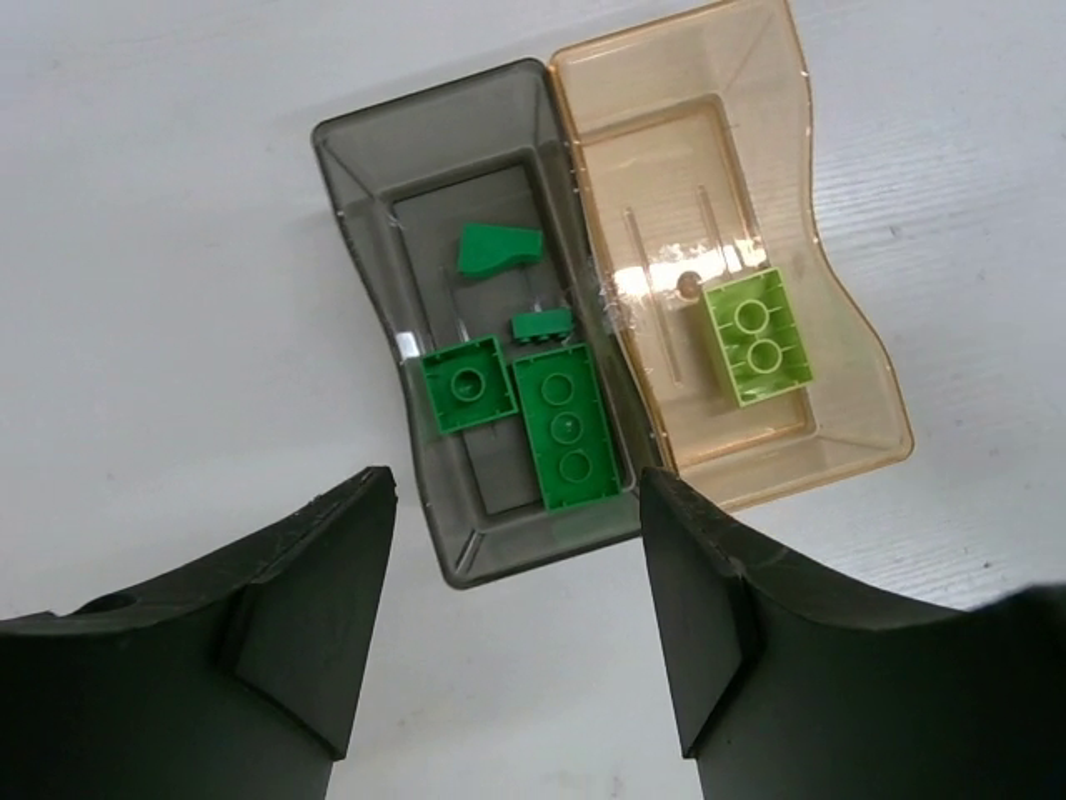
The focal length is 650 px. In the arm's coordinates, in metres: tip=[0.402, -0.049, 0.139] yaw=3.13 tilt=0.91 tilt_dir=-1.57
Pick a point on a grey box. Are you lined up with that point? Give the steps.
Grey box: pixel (427, 162)
Going straight down, the gripper lands at: (527, 456)
Offset right in the image ≈ -0.038 m
Offset up in the image ≈ 0.116 m
Image right, in the arm's axes = (cos(yaw), sin(yaw)) = (cos(3.13), sin(3.13)) = (-1.000, 0.012)
Image up, in the arm's axes = (-sin(yaw), cos(yaw)) = (-0.012, -1.000)
Move = offset right · image right + offset up · image up = -0.038 · (-1.000, 0.012) + 0.116 · (-0.012, -1.000) = (0.037, -0.116) m
New position = tip + move = (0.402, -0.049) + (0.037, -0.116) = (0.439, -0.165) m
Length of the move = √(0.037² + (-0.116)²) = 0.122 m
Lined up (within 0.02 m)? 0.122 ≥ 0.02, so no
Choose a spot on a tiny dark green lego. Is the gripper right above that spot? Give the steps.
Tiny dark green lego: pixel (468, 379)
Going straight down, the gripper lands at: (527, 456)
Offset right in the image ≈ -0.023 m
Offset up in the image ≈ 0.031 m
Image right, in the arm's axes = (cos(yaw), sin(yaw)) = (cos(3.13), sin(3.13)) = (-1.000, 0.012)
Image up, in the arm's axes = (-sin(yaw), cos(yaw)) = (-0.012, -1.000)
Move = offset right · image right + offset up · image up = -0.023 · (-1.000, 0.012) + 0.031 · (-0.012, -1.000) = (0.023, -0.031) m
New position = tip + move = (0.402, -0.049) + (0.023, -0.031) = (0.425, -0.080) m
Length of the move = √(0.023² + (-0.031)²) = 0.039 m
Lined up (within 0.02 m)? 0.039 ≥ 0.02, so no
